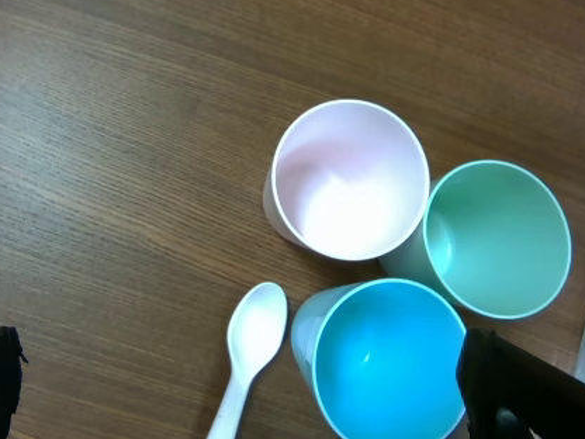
If a person described the green cup at pixel (x=484, y=251) as being to the left of the pink cup at pixel (x=346, y=186) here, did they make an error?

yes

Compared with the left side of the image, does the right side show more or less of the green cup at pixel (x=484, y=251)?

more

